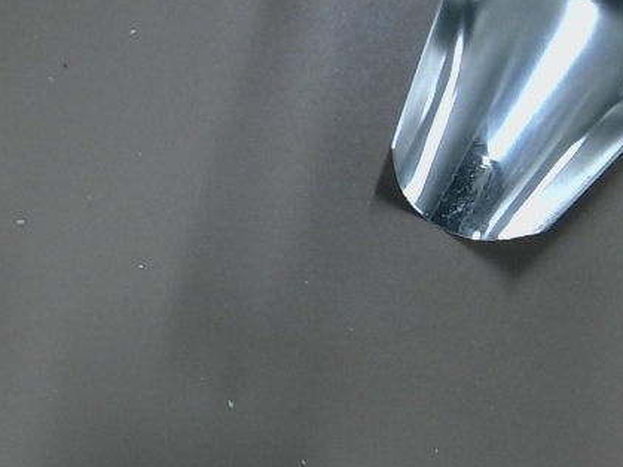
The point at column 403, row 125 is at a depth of 0.284 m.
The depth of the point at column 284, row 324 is 0.286 m.
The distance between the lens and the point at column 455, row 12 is 0.283 m.
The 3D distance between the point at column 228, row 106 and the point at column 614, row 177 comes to 0.166 m.
